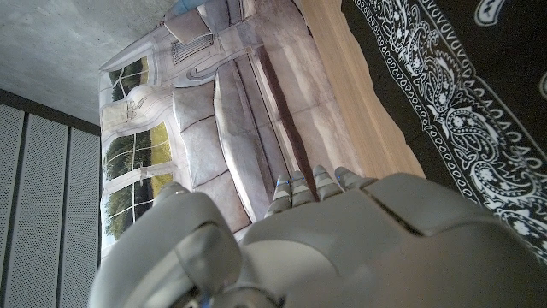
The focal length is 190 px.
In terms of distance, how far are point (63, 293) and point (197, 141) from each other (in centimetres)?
118.2

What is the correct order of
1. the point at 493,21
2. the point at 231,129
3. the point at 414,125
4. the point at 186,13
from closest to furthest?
the point at 493,21 → the point at 414,125 → the point at 231,129 → the point at 186,13

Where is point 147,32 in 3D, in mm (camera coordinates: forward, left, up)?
(929, 596, 569)

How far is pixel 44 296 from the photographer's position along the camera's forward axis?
963mm

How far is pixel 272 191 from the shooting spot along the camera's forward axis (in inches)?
20.67

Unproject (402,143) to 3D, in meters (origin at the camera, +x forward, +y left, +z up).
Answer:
(0.300, -0.211, 0.022)

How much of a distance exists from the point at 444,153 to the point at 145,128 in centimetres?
85.4

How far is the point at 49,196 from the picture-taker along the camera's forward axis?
1.074m

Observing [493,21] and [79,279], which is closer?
[493,21]

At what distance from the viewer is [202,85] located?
0.716 m

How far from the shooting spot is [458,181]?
21.6cm

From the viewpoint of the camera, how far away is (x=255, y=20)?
30.30 inches

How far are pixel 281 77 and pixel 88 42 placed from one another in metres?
0.983

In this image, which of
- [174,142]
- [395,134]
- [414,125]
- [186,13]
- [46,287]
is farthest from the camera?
[46,287]

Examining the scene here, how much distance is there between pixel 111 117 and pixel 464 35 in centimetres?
100.1

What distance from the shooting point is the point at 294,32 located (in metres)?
0.691

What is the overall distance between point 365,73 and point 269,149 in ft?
0.999

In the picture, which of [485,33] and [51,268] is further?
[51,268]

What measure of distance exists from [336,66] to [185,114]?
0.504 meters

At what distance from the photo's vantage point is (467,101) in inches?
6.78

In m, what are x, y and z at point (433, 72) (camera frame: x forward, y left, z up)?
(0.205, -0.178, 0.086)

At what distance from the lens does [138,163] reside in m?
0.655
